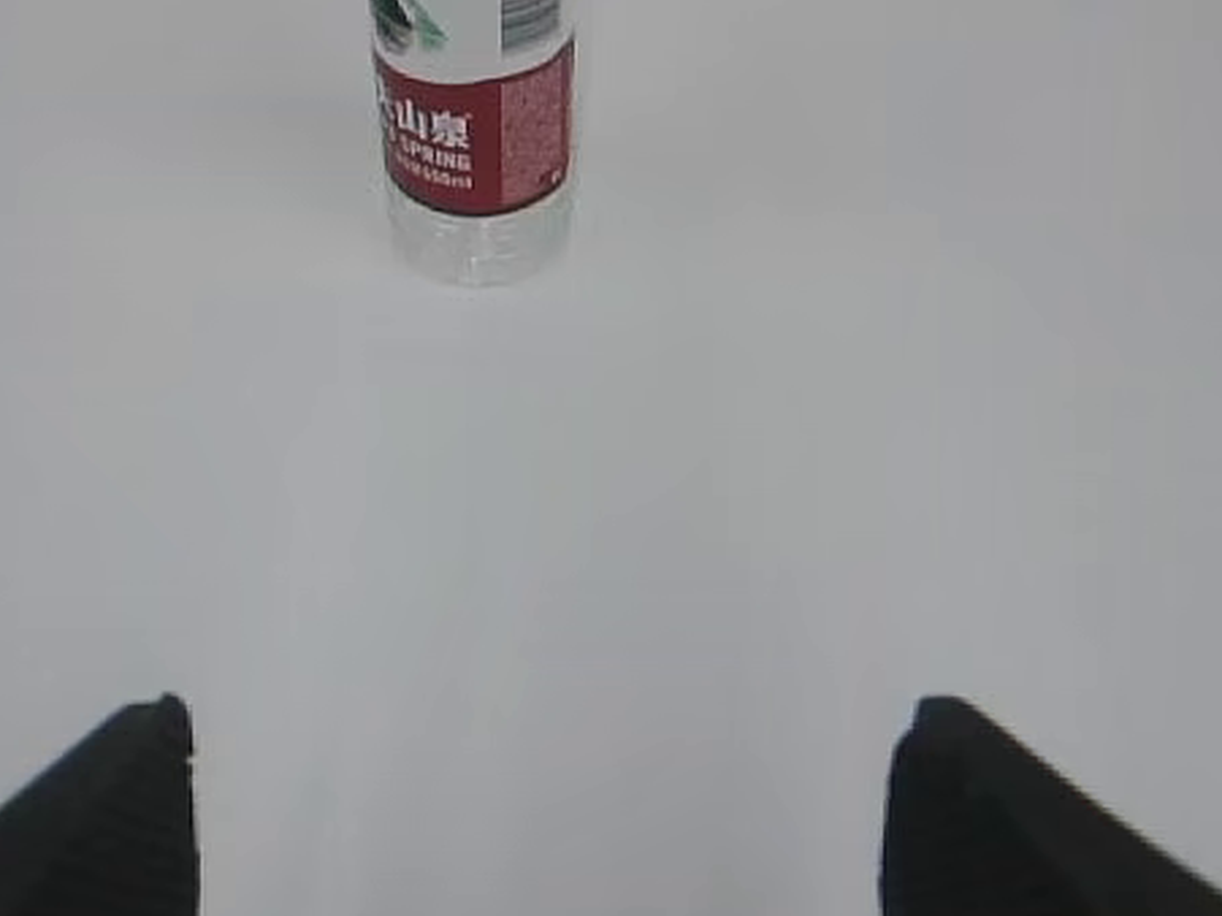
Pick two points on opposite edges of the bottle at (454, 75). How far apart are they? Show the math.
Real size ≈ 5.5 cm
Edges: (377, 75), (573, 75)
Size in pixels = 573 - 377 = 196 px
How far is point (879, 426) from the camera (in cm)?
39.7
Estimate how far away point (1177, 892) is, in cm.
8.2
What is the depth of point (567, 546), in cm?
36.9
